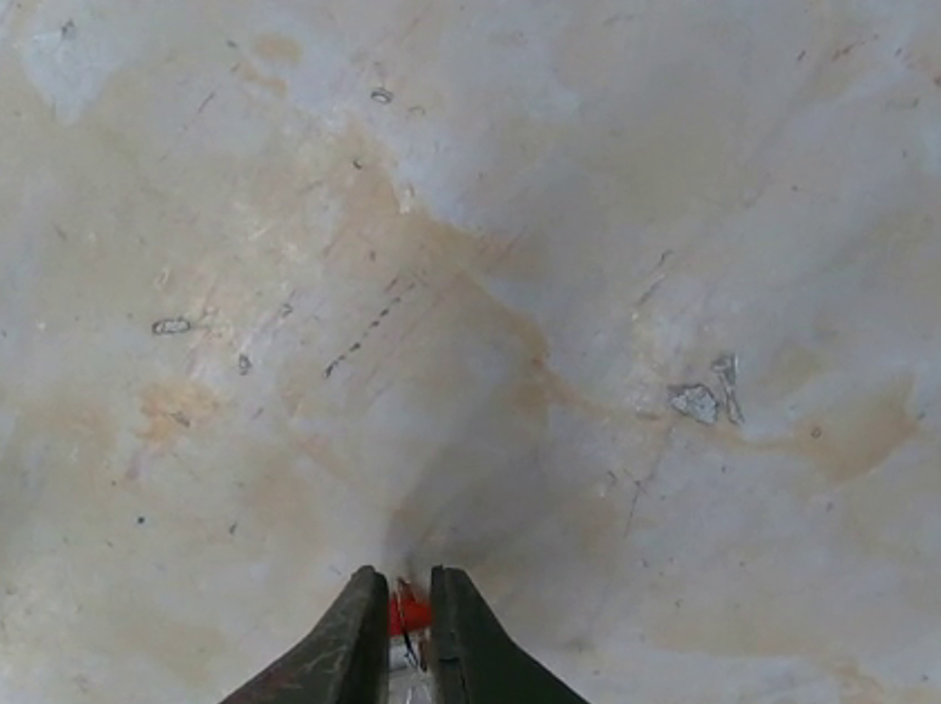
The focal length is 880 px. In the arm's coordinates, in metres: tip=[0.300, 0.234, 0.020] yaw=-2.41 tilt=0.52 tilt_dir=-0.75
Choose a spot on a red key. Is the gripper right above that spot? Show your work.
Red key: at (403, 615)
Where the gripper would land: (416, 563)
Gap right in the image ≈ -0.002 m
Gap up in the image ≈ -0.010 m
Image right, in the arm's axes = (cos(yaw), sin(yaw)) = (cos(-2.41), sin(-2.41)) = (-0.744, -0.668)
Image up, in the arm's axes = (-sin(yaw), cos(yaw)) = (0.668, -0.744)
Move = gap right · image right + gap up · image up = -0.002 · (-0.744, -0.668) + (-0.010) · (0.668, -0.744) = (-0.005, 0.009) m
Goal = tip + move = (0.300, 0.234) + (-0.005, 0.009) = (0.295, 0.243) m
Distance to move = √((-0.005)² + 0.009²) = 0.010 m
Lined up (within 0.02 m)? 0.010 < 0.02, so yes
